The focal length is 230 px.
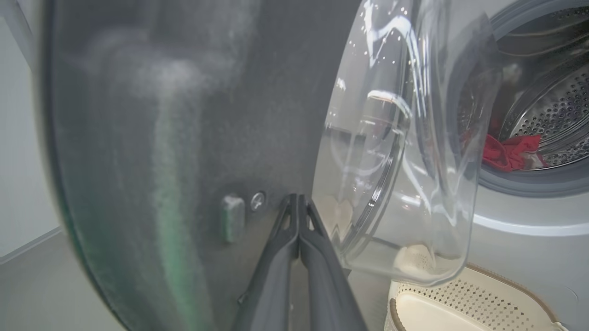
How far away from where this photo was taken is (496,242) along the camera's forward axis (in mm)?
420

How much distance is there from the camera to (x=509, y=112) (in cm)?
56.1

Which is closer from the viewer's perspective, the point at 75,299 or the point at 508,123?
the point at 75,299

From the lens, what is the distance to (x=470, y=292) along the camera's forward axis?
0.44 metres

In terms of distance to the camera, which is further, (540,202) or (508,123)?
(508,123)

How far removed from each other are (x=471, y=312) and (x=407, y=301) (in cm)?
12.9

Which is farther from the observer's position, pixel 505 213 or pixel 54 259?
pixel 54 259

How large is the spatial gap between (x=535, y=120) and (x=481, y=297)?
1.461 feet

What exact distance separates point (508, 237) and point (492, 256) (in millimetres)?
61

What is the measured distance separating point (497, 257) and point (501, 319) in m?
0.12

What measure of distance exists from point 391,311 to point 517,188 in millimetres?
308

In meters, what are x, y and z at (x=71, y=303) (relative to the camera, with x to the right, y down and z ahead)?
(-0.477, 0.301, 0.440)

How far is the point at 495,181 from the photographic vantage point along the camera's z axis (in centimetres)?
39.1

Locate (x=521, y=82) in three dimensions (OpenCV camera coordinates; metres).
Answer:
(0.568, -0.200, 0.526)

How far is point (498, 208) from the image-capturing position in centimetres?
40.8

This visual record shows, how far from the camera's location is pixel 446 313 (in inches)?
18.65

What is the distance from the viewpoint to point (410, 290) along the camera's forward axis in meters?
0.50

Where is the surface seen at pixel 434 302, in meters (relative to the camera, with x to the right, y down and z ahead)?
(0.316, 0.317, 0.488)

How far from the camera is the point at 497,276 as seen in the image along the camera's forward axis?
0.41 m

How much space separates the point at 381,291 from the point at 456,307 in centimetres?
16.1

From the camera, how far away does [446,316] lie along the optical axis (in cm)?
47.0
